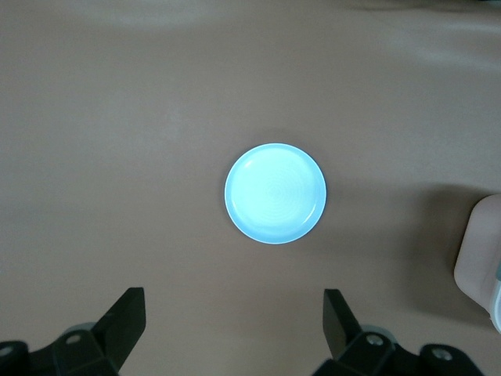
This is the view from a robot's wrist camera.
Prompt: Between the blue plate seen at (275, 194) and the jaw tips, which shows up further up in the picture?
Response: The blue plate seen at (275, 194) is further up in the picture.

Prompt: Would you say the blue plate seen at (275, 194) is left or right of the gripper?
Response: The blue plate seen at (275, 194) lies to the gripper's right.

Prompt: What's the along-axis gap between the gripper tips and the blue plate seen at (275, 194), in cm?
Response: The forward distance from the fingertips along the gripper's axis to the blue plate seen at (275, 194) is 41.1 centimetres.

